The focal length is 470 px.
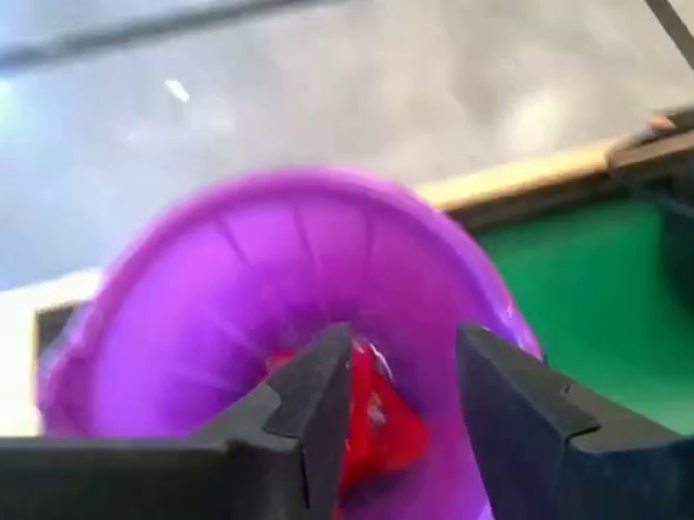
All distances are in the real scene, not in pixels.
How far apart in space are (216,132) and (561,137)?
1.024 metres

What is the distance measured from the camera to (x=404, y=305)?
0.233m

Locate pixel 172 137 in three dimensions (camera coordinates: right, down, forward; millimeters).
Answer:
(-520, -366, 1424)

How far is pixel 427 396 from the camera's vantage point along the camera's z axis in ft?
0.781

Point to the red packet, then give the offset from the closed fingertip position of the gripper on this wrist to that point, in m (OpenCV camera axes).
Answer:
[378, 419], offset (0.002, 0.063, 0.132)

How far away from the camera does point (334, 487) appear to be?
83mm

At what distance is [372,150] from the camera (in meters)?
1.365

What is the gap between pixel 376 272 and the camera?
22.8 cm

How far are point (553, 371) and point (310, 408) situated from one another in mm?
41

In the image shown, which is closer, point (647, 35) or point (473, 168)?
point (473, 168)

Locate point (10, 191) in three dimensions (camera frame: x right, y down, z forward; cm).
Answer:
(-97.7, -19.9, 139.3)

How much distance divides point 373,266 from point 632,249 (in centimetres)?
20.1

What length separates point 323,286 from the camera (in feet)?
0.841

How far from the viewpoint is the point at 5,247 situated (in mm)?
1326

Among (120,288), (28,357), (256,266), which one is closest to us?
(120,288)

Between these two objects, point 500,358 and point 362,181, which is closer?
point 500,358

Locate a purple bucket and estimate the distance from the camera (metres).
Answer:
(262,289), 0.248 metres

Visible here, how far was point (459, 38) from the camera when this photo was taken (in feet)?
4.942

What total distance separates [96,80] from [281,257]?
1.618 metres
